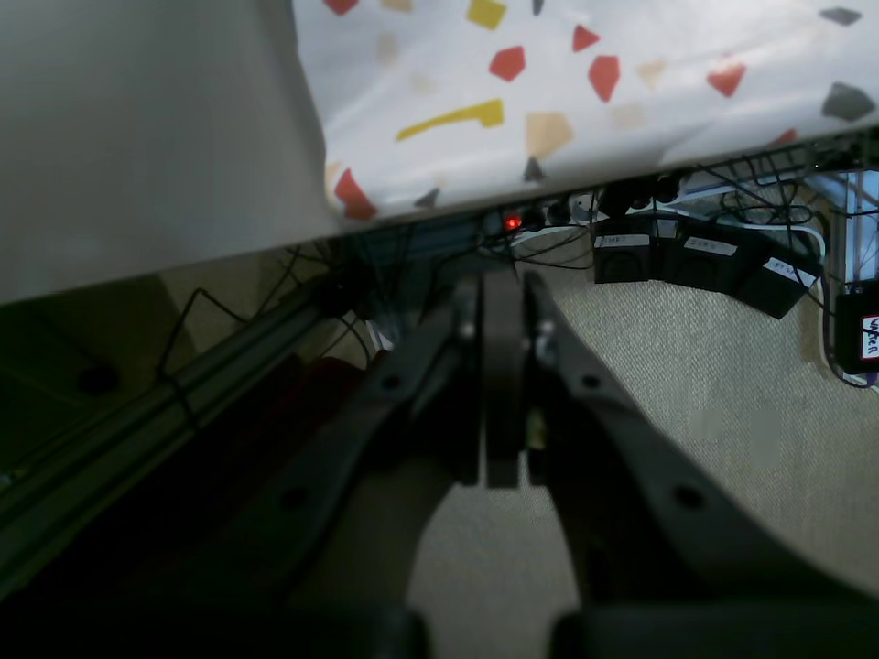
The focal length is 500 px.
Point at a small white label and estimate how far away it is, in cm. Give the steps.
Position in the image: (696, 243)
Edges: (685, 241), (735, 250)
Size in pixels = sqrt((735 - 685)^2 + (250 - 241)^2) = 51 px
Real size ≈ 7.9 cm
Depth = focal length * real size / size in pixels = 500 * 7.9 / 51 = 77.5 cm
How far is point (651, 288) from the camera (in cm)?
88.3
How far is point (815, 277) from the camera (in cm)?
78.6
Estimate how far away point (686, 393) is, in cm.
94.7
